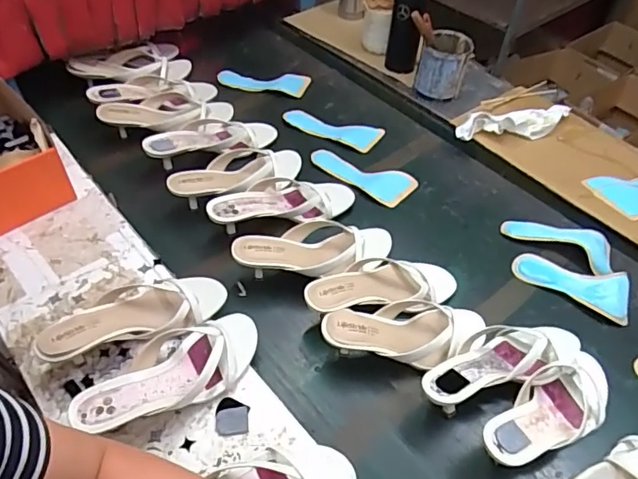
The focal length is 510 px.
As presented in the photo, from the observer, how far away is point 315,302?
2.283 feet

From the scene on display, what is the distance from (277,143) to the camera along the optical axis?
3.294 ft

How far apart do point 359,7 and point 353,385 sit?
1.072 meters

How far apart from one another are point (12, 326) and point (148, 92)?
1.836 ft

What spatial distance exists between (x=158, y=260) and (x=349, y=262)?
0.946 feet

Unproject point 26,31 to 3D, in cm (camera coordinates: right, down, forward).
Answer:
(-51.0, -36.2, 89.5)

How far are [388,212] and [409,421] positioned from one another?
37.3 cm

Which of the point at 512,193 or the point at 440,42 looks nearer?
the point at 512,193

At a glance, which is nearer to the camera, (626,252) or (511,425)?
(511,425)

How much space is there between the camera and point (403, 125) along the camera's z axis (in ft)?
3.607

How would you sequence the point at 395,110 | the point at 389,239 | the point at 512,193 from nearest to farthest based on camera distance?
1. the point at 389,239
2. the point at 512,193
3. the point at 395,110

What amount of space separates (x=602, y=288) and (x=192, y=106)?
2.695 feet

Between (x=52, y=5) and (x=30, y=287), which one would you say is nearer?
(x=30, y=287)

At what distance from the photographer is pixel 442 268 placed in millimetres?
811

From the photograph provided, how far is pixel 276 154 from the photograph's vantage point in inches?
38.59

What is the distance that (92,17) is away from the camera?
95.4 cm

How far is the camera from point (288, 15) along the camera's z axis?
4.482 ft

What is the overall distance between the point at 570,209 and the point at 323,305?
0.541m

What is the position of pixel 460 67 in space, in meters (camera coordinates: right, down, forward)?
(0.297, -0.363, 1.081)

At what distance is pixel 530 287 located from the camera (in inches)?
31.83

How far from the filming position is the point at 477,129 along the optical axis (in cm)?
104.2

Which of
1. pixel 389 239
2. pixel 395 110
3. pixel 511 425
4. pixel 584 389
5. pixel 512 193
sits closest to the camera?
pixel 511 425

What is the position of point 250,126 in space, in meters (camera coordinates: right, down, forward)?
(-0.136, -0.225, 1.019)
